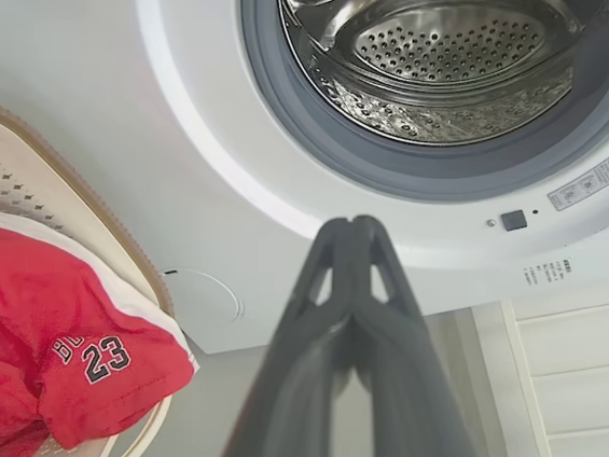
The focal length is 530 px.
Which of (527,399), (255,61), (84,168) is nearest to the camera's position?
(255,61)

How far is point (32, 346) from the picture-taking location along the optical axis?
477 mm

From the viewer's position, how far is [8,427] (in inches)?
17.59

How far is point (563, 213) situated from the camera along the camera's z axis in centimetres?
50.3

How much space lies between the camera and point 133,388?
1.639 feet

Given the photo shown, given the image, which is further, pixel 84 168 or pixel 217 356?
pixel 217 356

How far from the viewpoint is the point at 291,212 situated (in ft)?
1.855

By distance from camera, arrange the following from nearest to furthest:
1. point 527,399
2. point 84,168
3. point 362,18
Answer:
point 84,168
point 362,18
point 527,399

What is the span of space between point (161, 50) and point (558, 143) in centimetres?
36.5

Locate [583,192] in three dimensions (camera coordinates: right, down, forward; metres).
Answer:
(0.268, -0.034, 0.482)

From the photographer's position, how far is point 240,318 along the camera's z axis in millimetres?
694

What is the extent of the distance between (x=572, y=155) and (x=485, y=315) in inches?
70.72

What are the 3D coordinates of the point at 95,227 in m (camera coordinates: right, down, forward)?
(-0.194, -0.001, 0.522)

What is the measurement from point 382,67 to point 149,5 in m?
0.482

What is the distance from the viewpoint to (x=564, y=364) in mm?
1958

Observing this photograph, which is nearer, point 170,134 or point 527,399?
point 170,134

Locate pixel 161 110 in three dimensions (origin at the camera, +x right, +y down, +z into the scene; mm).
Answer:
(-131, -109, 500)

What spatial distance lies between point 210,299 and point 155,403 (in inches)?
7.79

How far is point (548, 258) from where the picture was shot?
1.712 ft

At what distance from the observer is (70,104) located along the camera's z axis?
1.699 ft

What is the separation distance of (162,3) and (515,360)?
199.2 centimetres

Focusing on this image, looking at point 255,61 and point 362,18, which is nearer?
point 255,61

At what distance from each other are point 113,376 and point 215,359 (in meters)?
0.339
